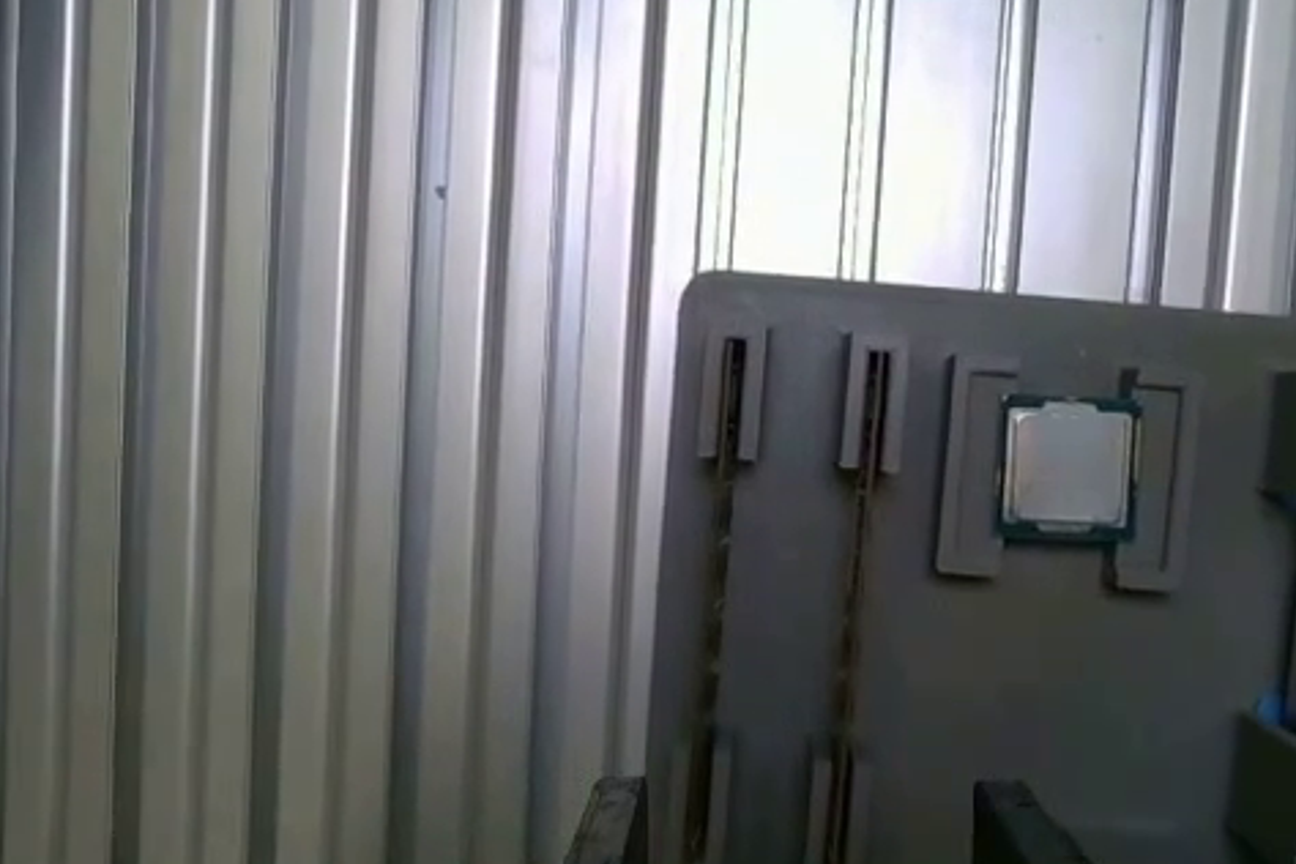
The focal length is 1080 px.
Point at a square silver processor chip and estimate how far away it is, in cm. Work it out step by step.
Position in the image: (1070, 447)
Edge pixels: (1065, 536), (1070, 399)
Apparent size = sqrt((1070 - 1065)^2 + (536 - 399)^2) = 137 px
Actual size ≈ 3.5 cm
Depth = focal length * actual size / apparent size = 1080 * 3.5 / 137 = 27.6 cm
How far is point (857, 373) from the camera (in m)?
0.269
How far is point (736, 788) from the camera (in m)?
0.295
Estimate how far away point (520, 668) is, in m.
0.302
